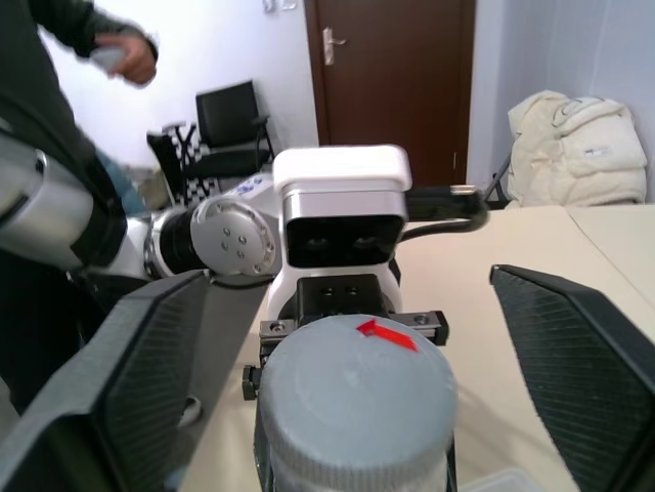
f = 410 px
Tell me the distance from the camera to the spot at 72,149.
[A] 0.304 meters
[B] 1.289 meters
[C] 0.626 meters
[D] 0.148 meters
[A]

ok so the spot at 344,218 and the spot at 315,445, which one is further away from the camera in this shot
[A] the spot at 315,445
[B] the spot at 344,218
[B]

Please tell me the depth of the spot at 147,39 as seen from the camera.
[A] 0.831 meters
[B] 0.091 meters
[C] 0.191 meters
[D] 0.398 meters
[A]

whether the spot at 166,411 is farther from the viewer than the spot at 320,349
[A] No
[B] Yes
[A]

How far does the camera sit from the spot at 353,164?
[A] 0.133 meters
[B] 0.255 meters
[A]

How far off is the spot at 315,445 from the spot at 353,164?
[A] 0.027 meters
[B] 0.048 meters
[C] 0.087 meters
[C]

